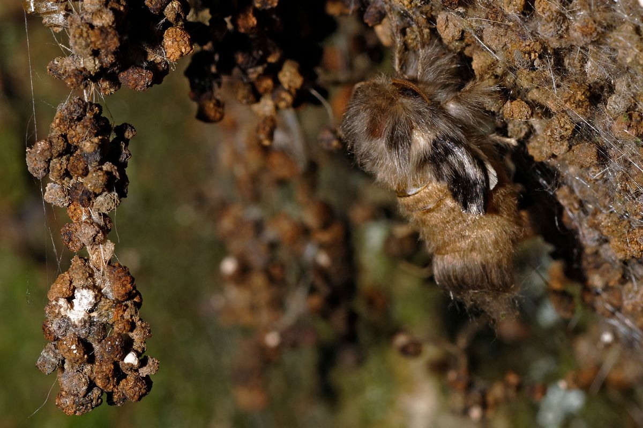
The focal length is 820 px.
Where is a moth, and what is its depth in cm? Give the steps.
Pixel: (442, 171)
Edge pixels: (396, 61), (504, 315)
Apparent size = sqrt((504 - 396)^2 + (315 - 61)^2) = 276 px
Actual size: about 2.2 cm
Depth = focal length * actual size / apparent size = 820 * 2.2 / 276 = 6.5 cm
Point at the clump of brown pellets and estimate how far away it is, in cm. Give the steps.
Pixel: (94, 280)
Edge pixels: (78, 100), (99, 403)
Apparent size = sqrt((99 - 78)^2 + (403 - 100)^2) = 304 px
Actual size: about 2.1 cm
Depth = focal length * actual size / apparent size = 820 * 2.1 / 304 = 5.7 cm
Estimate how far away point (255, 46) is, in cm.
6.6
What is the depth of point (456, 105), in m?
0.064
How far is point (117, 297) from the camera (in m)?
0.057
